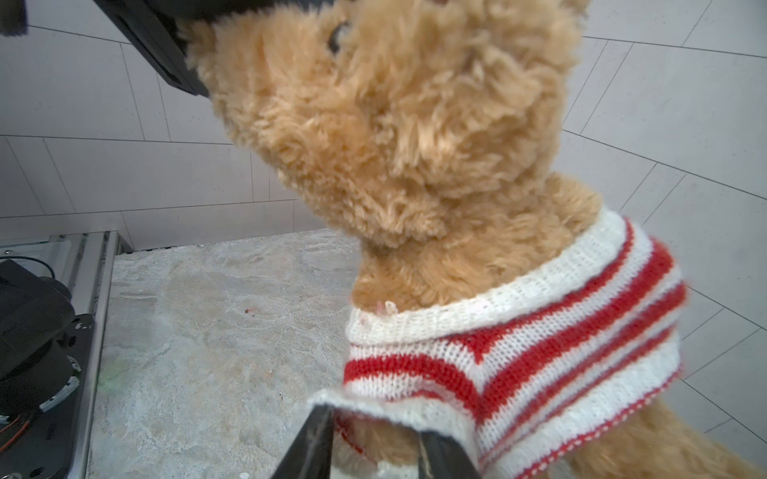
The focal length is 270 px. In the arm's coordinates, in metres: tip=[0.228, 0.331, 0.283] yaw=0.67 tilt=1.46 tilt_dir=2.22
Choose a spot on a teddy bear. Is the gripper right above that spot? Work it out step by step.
Teddy bear: pixel (415, 124)
Going straight down, the gripper lands: below the image
Offset right in the image ~ -0.003 m
Offset up in the image ~ 0.029 m
Image right, in the arm's axes = (cos(yaw), sin(yaw)) = (cos(0.67), sin(0.67)) = (0.784, 0.621)
Image up, in the arm's axes = (-sin(yaw), cos(yaw)) = (-0.621, 0.784)
Move = offset right * image right + offset up * image up = -0.003 * (0.784, 0.621) + 0.029 * (-0.621, 0.784) = (-0.020, 0.021) m
New position = tip + move = (0.228, 0.331) + (-0.020, 0.021) = (0.208, 0.352) m
Distance to move = sqrt((-0.020)**2 + 0.021**2) = 0.029 m
Lined up (within 0.02 m)? 0.029 >= 0.02, so no
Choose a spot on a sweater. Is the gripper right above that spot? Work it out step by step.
Sweater: pixel (539, 352)
Going straight down, the gripper lands: below the image
Offset right in the image ~ 0.053 m
Offset up in the image ~ 0.007 m
Image right, in the arm's axes = (cos(yaw), sin(yaw)) = (cos(0.67), sin(0.67)) = (0.784, 0.621)
Image up, in the arm's axes = (-sin(yaw), cos(yaw)) = (-0.621, 0.784)
Move = offset right * image right + offset up * image up = 0.053 * (0.784, 0.621) + 0.007 * (-0.621, 0.784) = (0.037, 0.038) m
New position = tip + move = (0.228, 0.331) + (0.037, 0.038) = (0.265, 0.369) m
Distance to move = sqrt(0.037**2 + 0.038**2) = 0.053 m
Lined up (within 0.02 m)? 0.053 >= 0.02, so no
